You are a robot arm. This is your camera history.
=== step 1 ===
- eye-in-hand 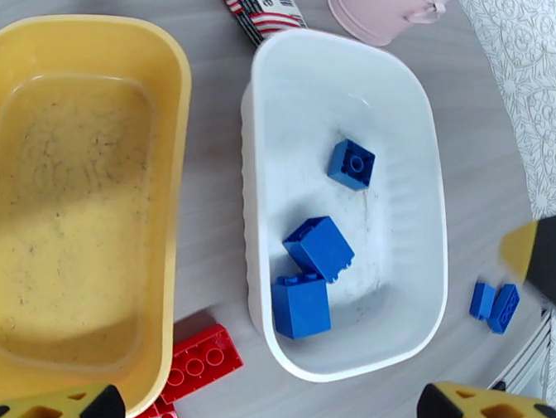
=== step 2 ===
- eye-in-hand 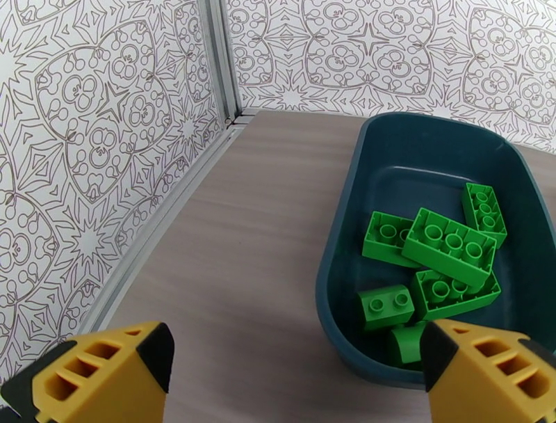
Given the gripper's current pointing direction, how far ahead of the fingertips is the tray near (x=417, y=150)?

about 215mm

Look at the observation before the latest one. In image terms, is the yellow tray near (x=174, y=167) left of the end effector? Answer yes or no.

yes

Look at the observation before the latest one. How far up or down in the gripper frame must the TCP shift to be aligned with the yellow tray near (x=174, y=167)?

up: 37mm

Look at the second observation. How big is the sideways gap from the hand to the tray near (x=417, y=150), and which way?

right: 134mm

